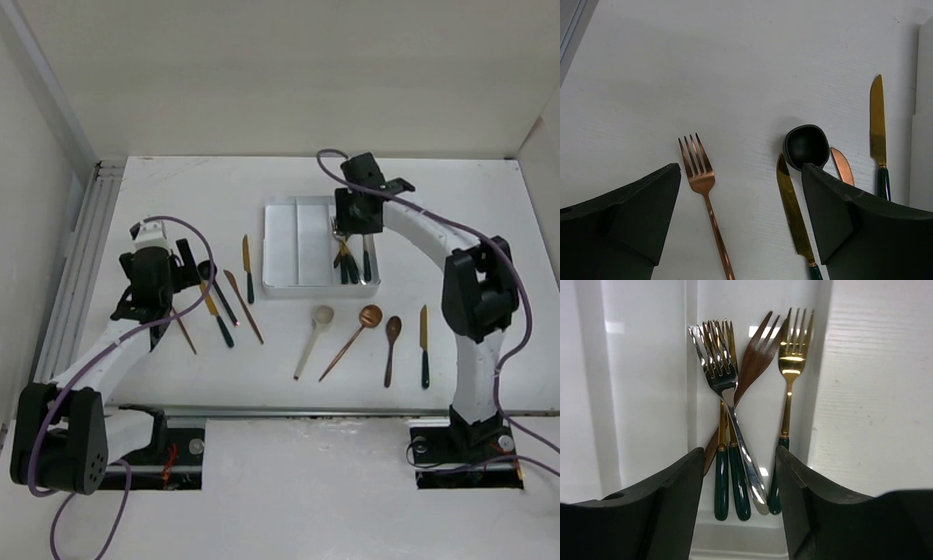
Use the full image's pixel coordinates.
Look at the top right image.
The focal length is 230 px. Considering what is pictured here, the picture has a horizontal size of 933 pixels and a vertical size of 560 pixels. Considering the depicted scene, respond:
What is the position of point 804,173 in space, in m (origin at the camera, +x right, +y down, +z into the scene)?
(0.034, 0.018, 0.139)

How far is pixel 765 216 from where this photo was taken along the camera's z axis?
9.32 inches

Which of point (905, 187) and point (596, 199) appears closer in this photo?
point (596, 199)

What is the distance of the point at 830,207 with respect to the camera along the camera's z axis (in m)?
0.095

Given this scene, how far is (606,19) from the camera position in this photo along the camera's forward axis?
26.7 centimetres

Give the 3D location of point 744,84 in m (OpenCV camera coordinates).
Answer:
(-0.004, -0.068, 0.265)

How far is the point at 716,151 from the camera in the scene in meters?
0.246

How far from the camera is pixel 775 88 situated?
0.875 ft

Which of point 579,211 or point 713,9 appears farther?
point 713,9

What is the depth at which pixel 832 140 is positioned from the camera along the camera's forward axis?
0.260 metres

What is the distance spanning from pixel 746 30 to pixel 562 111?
0.226m

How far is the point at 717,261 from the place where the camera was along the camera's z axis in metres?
0.224

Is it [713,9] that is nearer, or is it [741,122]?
[741,122]

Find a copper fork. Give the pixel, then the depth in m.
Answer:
(703, 181), 0.236 m

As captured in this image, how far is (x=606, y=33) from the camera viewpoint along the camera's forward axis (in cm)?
26.3

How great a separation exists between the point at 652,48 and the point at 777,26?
0.154m

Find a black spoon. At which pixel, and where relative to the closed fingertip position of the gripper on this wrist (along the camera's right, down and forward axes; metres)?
[806, 145], offset (0.067, -0.013, 0.090)

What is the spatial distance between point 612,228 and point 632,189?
0.023 meters

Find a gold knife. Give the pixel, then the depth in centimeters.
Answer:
(793, 210), 24.0 centimeters

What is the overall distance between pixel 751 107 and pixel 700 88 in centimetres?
6.1
